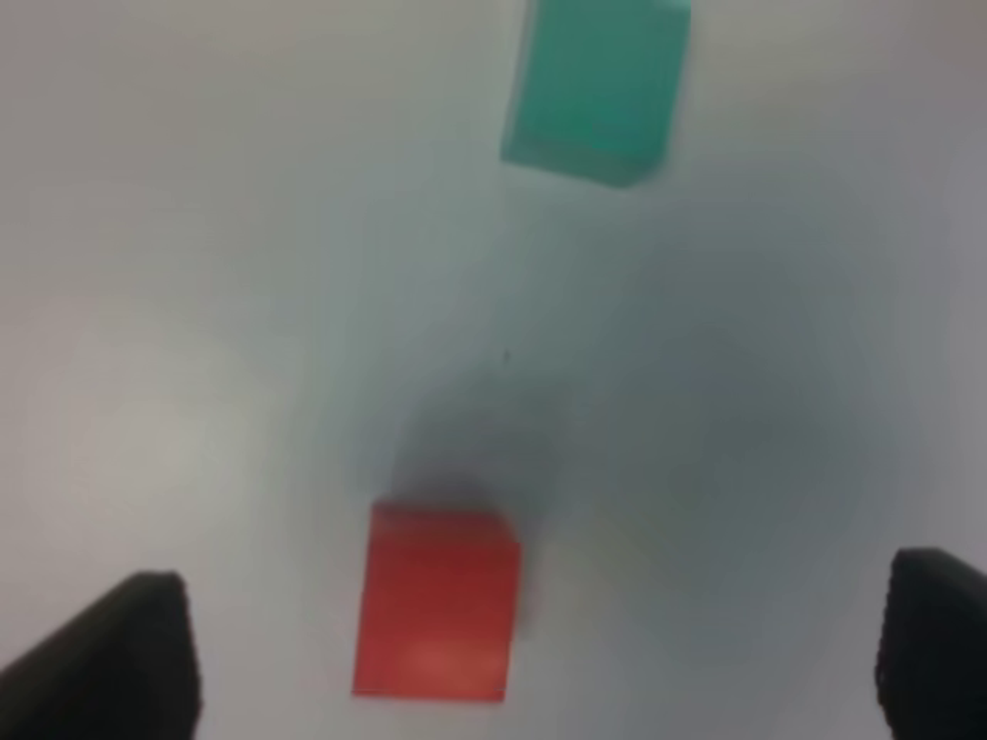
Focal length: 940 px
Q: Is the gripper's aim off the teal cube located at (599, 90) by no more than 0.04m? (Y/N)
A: N.
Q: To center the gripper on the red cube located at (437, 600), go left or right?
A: left
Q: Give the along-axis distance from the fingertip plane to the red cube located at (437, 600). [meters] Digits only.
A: 0.103
